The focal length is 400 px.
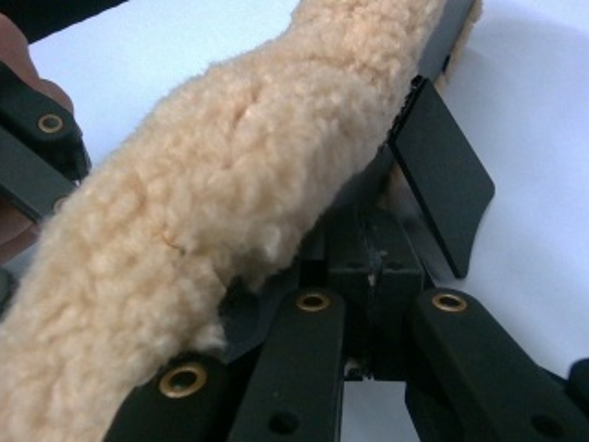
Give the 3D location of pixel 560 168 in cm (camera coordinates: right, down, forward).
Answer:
(12.7, -2.5, 18.3)

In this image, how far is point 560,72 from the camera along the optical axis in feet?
0.712

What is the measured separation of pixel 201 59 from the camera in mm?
294

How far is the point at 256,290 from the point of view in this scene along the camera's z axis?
76mm

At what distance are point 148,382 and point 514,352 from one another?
0.053m

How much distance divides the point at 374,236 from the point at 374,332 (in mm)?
22

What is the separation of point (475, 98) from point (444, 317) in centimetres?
19.1

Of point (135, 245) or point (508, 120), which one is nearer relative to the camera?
point (135, 245)

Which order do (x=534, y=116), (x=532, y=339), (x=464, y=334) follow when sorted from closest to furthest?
(x=464, y=334), (x=532, y=339), (x=534, y=116)

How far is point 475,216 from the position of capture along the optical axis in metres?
0.172

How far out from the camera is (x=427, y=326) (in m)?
0.065

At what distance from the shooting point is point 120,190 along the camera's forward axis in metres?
0.084

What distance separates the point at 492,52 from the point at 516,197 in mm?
110

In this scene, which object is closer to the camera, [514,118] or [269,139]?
[269,139]

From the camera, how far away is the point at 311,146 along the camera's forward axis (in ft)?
0.229

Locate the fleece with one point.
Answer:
(205, 185)

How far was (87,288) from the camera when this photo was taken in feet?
0.259

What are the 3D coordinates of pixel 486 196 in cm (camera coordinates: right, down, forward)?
(8.9, -1.1, 17.9)
